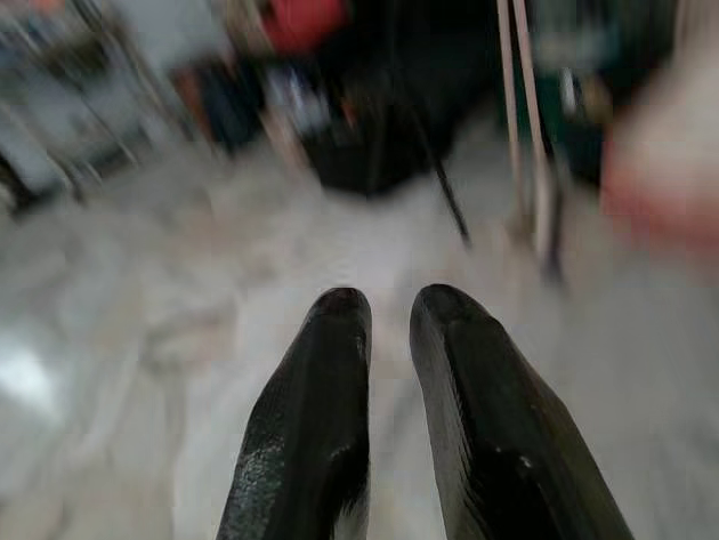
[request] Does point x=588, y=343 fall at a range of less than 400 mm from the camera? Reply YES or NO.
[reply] NO
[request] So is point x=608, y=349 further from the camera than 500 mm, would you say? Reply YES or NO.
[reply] YES
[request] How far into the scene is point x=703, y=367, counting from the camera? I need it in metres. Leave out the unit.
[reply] 0.869
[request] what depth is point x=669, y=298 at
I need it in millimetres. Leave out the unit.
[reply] 956
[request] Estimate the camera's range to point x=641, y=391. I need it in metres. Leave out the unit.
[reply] 0.871
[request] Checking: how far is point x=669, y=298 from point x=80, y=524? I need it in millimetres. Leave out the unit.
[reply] 1304
